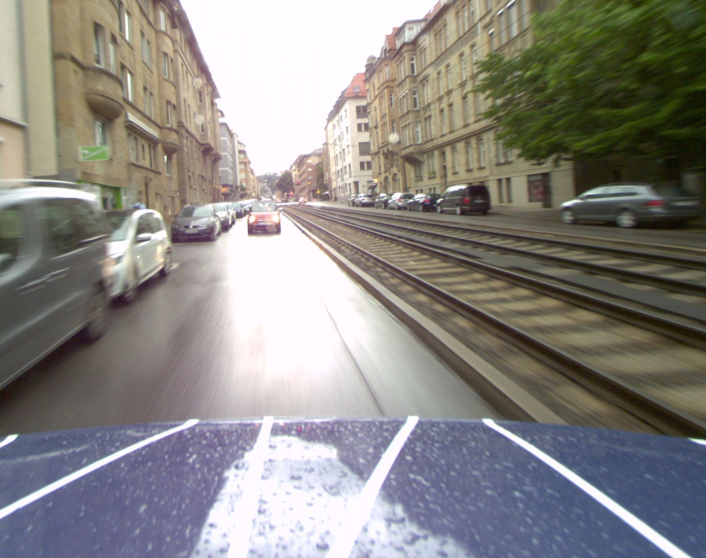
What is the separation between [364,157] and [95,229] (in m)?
76.5

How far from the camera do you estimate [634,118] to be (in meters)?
15.5

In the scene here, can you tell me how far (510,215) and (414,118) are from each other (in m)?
23.5

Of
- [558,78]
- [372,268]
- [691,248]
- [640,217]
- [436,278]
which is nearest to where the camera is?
[436,278]

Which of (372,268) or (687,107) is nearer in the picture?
(372,268)

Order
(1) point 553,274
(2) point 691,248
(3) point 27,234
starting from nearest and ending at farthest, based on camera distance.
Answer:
(3) point 27,234, (1) point 553,274, (2) point 691,248

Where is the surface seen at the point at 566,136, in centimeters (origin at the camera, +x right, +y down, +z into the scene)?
(787, -552, 1745)

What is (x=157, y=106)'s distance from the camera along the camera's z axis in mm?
24076

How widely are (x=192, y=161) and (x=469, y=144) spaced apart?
23788 millimetres

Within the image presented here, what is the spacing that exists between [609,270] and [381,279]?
4.09m

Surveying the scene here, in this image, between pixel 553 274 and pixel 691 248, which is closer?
pixel 553 274

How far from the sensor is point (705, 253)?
9064 mm

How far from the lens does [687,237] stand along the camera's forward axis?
12701 mm

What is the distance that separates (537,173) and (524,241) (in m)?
17.3

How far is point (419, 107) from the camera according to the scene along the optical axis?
1707 inches

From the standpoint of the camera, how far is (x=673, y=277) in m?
8.35

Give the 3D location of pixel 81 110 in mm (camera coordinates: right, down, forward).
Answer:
(-10018, -6107, 13449)

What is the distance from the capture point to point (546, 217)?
22357mm

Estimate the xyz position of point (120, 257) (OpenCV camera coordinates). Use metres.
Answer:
(-3.59, -0.30, 6.09)

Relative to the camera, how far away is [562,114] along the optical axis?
59.7 ft

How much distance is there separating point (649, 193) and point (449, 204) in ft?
46.4

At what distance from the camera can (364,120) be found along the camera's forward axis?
3024 inches

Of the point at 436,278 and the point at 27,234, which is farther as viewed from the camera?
the point at 436,278
